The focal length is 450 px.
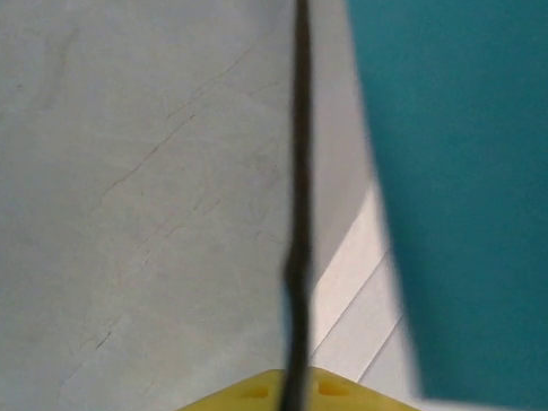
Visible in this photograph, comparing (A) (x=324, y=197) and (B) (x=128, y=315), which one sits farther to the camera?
(A) (x=324, y=197)

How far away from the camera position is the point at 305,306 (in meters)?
0.21

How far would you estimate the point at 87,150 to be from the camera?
19.7 centimetres

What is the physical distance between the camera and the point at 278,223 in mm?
211

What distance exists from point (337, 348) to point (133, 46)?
6.70 inches

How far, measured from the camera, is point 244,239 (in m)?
0.21

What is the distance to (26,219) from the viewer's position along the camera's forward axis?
0.19 meters

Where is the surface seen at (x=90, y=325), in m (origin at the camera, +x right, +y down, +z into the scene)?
(-0.076, 0.050, 0.184)

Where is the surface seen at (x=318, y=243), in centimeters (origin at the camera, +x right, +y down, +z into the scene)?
(2.1, 1.8, 21.4)

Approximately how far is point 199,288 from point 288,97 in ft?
0.34

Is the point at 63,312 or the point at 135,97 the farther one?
the point at 135,97

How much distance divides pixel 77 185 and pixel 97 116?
32 mm

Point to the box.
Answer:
(509, 180)

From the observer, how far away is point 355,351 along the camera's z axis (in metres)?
0.21

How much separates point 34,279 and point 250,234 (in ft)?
0.30

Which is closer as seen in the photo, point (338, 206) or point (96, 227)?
point (96, 227)

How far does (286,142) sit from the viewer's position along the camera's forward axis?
22.0 centimetres

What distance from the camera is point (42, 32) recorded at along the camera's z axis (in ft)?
0.66
